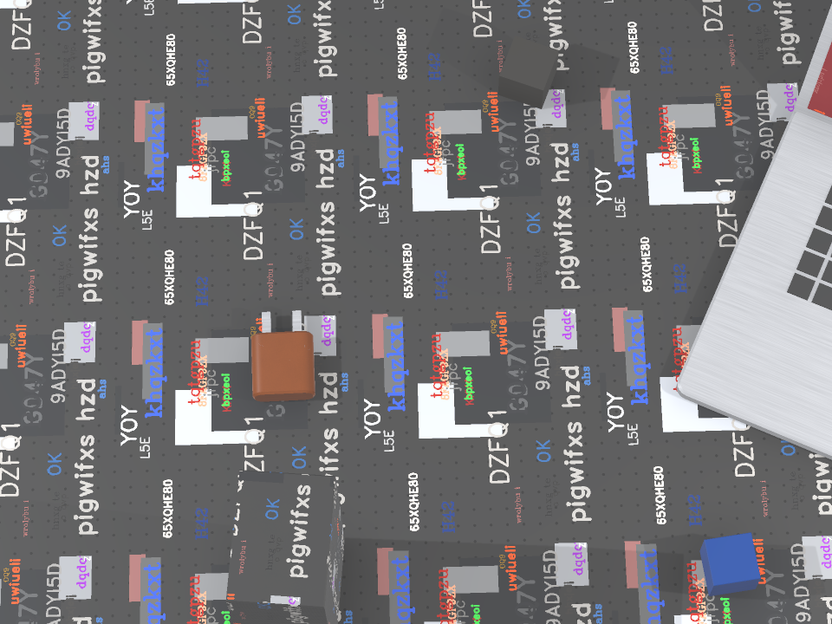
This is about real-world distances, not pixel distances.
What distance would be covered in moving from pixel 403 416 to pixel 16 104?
378mm

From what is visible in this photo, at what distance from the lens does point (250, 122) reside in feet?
6.235

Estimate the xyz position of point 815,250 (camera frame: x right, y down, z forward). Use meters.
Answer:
(0.289, -0.044, 1.851)

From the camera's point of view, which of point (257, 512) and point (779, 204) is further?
point (779, 204)

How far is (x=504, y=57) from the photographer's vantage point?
1.916 meters

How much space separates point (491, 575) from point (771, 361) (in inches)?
9.95

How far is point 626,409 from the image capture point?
1.825 m

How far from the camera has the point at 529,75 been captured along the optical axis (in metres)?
1.873

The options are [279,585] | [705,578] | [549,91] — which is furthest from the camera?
[549,91]

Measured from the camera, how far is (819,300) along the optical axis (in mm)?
1837

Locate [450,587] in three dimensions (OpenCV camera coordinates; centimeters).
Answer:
(2.4, 19.2, 178.3)

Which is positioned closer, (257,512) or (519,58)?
(257,512)

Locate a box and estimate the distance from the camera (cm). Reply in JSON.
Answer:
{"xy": [285, 549], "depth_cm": 162.0}

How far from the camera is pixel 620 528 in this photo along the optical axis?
1796 millimetres

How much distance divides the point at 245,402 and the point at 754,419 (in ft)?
1.188

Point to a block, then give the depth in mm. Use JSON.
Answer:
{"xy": [730, 564], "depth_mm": 1753}

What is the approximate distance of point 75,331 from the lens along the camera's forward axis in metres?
1.847

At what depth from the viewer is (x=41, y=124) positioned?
1.901 metres

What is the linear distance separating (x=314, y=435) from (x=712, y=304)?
0.989ft
